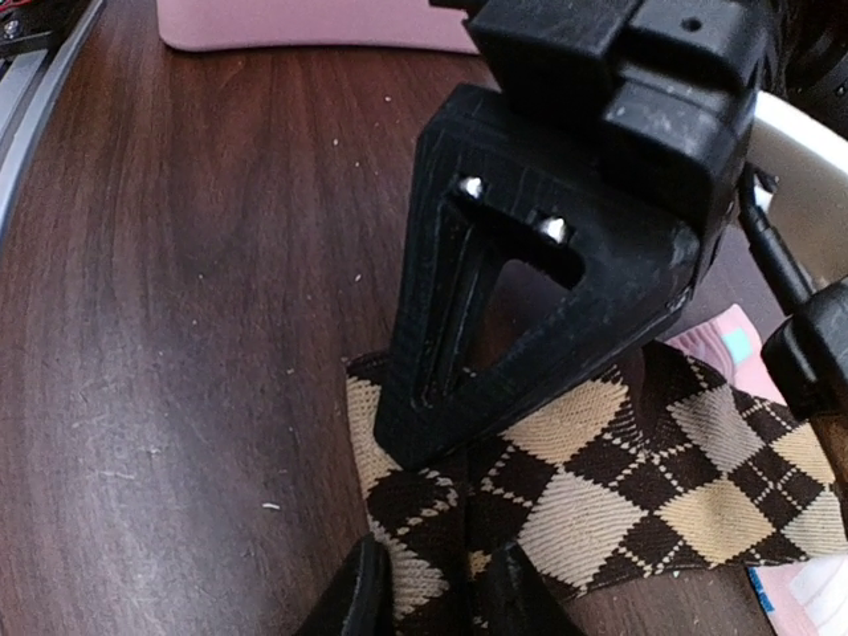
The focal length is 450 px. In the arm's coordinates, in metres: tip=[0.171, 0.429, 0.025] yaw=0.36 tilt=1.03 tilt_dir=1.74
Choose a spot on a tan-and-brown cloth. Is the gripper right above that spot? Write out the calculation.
Tan-and-brown cloth: pixel (655, 471)
Going straight down, the gripper lands at: (427, 557)
Error right in the image ≈ 0.078 m
Error up in the image ≈ 0.024 m
Image right, in the arm's axes = (cos(yaw), sin(yaw)) = (cos(0.36), sin(0.36)) = (0.936, 0.352)
Image up, in the arm's axes = (-sin(yaw), cos(yaw)) = (-0.352, 0.936)
Move = error right × image right + error up × image up = 0.078 × (0.936, 0.352) + 0.024 × (-0.352, 0.936) = (0.065, 0.050) m
Target = tip + move = (0.171, 0.429) + (0.065, 0.050) = (0.236, 0.479) m
Length of the move = √(0.065² + 0.050²) = 0.082 m
Lined up (within 0.02 m)? 0.082 ≥ 0.02, so no
